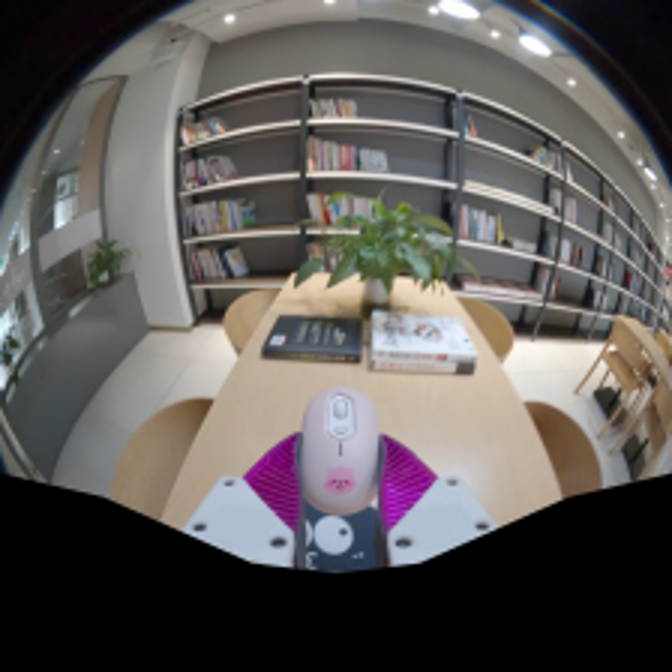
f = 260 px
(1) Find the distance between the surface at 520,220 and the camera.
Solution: 181.2 cm
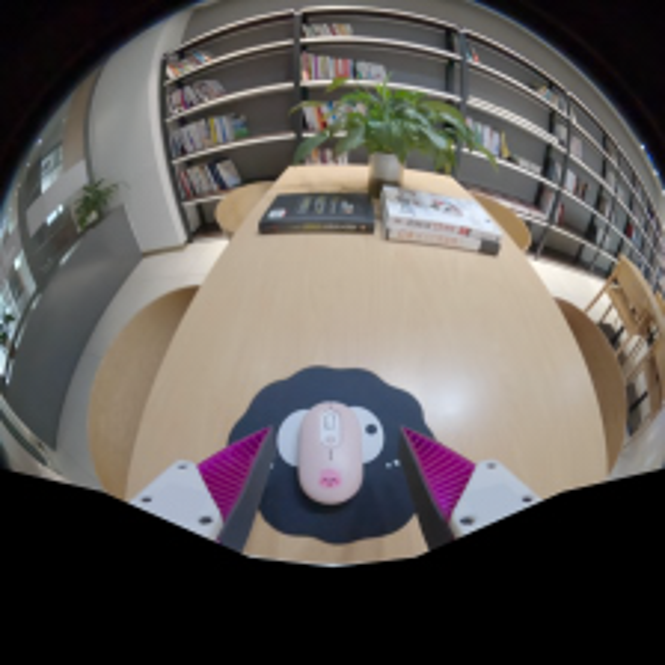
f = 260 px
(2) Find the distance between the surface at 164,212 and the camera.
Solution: 171.1 cm
